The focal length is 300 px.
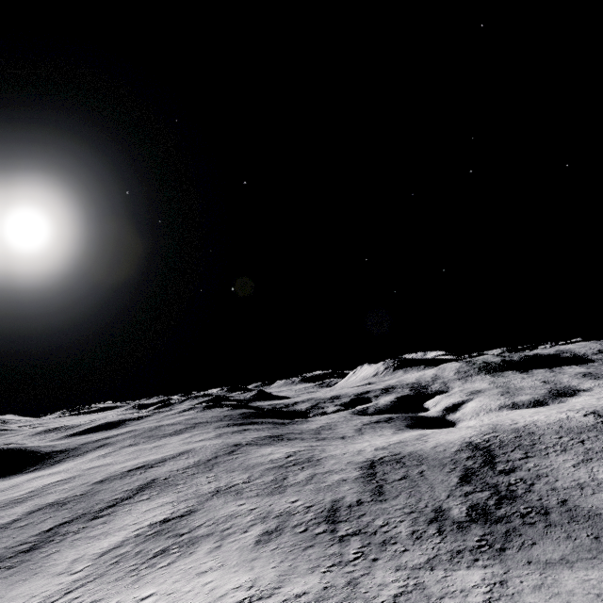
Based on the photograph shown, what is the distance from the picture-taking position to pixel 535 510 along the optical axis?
31.6m

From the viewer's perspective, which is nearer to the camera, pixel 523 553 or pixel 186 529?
pixel 523 553

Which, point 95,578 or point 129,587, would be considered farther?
point 95,578

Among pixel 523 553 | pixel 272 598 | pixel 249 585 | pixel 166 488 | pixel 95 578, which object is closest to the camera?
pixel 272 598

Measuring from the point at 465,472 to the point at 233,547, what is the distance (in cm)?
3259

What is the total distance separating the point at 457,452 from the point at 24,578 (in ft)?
198

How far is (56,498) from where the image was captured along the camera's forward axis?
199 feet

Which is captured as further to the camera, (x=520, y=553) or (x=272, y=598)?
(x=520, y=553)

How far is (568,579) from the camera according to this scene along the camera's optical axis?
71.2ft

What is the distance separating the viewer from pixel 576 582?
840 inches

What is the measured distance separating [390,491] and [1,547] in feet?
182

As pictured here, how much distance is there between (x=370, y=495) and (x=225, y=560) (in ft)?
63.8

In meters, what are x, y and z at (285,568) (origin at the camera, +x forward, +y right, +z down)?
(25.61, -1.32, 22.69)

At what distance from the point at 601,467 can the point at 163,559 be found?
5398 centimetres

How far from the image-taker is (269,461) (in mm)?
61156

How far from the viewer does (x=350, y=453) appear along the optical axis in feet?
195

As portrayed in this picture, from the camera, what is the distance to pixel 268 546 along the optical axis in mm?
29953

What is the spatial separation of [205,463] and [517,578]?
60194 mm

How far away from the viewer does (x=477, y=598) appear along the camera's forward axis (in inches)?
793

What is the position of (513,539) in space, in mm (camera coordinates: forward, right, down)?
(27328, 19172, 21564)

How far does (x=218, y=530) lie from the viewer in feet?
117

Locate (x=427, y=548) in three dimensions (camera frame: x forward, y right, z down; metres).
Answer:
(27.06, 11.29, 22.20)

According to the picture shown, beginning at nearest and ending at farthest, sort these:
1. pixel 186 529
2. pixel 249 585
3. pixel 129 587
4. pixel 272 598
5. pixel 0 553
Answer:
pixel 272 598 → pixel 249 585 → pixel 129 587 → pixel 186 529 → pixel 0 553
